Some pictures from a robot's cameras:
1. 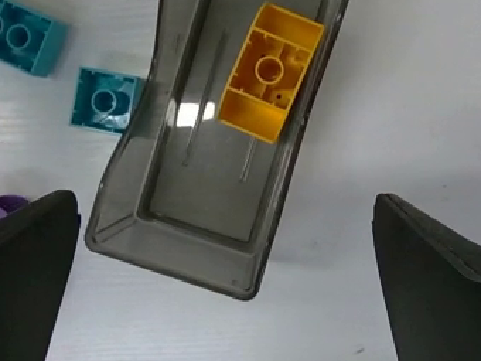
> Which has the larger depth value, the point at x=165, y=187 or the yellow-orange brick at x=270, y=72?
The point at x=165, y=187 is the farther one.
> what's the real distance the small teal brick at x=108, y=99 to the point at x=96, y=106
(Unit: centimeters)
Roughly 0.8 centimetres.
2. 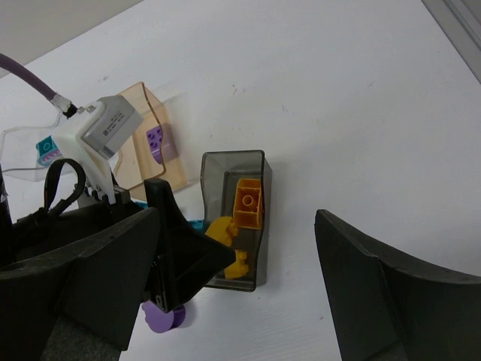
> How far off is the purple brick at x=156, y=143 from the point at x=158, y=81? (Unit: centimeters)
Approximately 13.4 centimetres.
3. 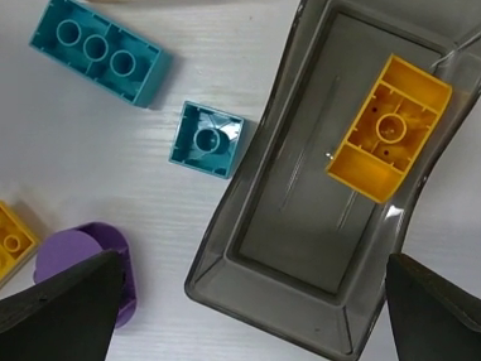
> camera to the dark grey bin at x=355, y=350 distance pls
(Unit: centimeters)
About 20.0 centimetres from the camera.
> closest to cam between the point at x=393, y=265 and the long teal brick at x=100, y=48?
The point at x=393, y=265, I think.
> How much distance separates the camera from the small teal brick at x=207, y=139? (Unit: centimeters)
The small teal brick at x=207, y=139 sits about 25.4 centimetres away.
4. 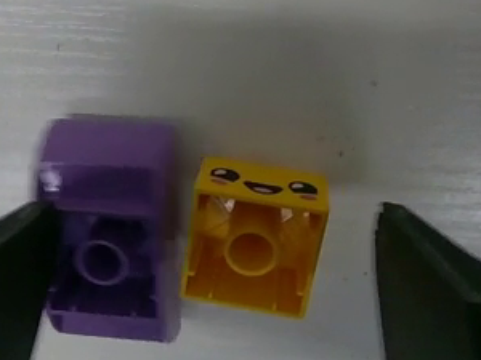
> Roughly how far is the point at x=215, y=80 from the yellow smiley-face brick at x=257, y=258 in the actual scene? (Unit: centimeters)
Around 4.5 centimetres.
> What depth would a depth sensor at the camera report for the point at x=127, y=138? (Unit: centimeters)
The point at x=127, y=138 sits about 15.2 centimetres away.
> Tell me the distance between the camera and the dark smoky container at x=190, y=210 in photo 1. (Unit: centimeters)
Depth: 30.6 centimetres.
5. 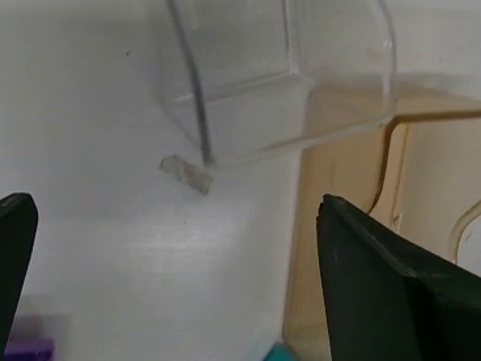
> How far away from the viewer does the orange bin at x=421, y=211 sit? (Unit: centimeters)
Roughly 32.4 centimetres.
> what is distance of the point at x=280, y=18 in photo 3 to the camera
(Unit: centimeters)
That's 26.0 centimetres.
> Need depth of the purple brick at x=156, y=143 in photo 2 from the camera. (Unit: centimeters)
44.9 centimetres from the camera.
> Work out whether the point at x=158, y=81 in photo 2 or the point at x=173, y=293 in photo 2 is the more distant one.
The point at x=158, y=81 in photo 2, I'd say.
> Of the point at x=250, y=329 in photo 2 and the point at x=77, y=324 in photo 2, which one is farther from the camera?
The point at x=250, y=329 in photo 2 is farther.
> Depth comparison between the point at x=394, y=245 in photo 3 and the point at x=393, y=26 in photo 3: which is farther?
The point at x=393, y=26 in photo 3 is deeper.
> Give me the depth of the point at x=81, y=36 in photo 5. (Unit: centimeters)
It's roughly 20.4 centimetres from the lens.
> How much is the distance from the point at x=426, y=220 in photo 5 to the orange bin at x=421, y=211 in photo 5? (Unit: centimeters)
Roughly 0.9 centimetres in a straight line.
